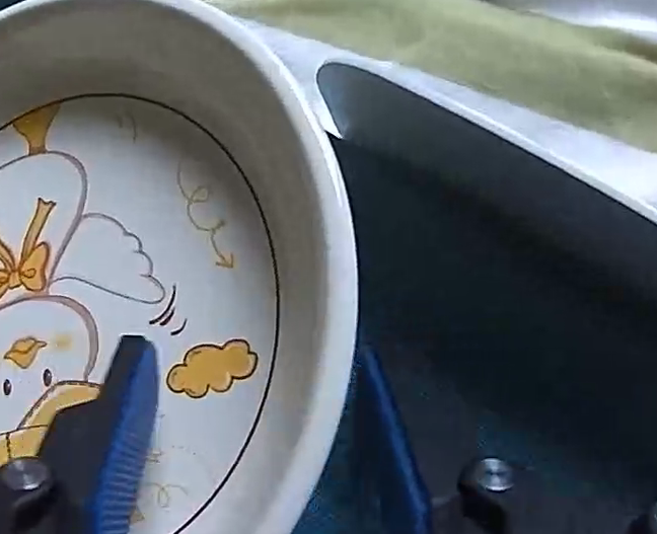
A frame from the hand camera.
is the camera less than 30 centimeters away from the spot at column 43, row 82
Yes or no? yes
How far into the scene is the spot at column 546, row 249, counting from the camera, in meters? around 0.110 meters
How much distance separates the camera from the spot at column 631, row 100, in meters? around 0.290 meters
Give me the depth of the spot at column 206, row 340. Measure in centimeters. around 12.5 centimeters
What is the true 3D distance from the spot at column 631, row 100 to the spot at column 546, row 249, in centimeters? around 23.0 centimeters
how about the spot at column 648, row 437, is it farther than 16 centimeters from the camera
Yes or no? no
